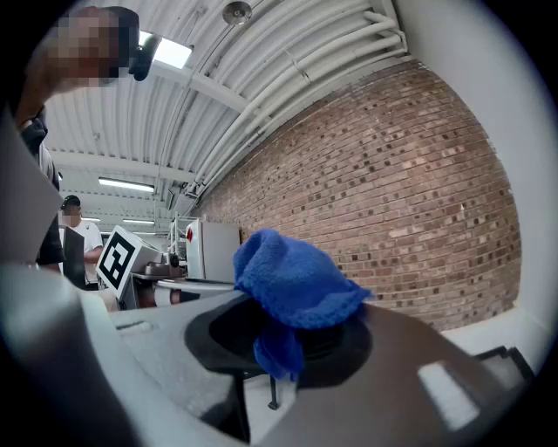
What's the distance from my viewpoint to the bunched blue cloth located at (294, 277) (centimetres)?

8.0 cm.

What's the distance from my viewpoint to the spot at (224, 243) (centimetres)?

147.7 cm.

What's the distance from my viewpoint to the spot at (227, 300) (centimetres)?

7.0 cm.

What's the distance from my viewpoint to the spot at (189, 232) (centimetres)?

139.2 cm.

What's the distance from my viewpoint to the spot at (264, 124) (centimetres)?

139.7 cm.

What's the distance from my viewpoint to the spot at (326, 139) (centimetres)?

101.7 cm.

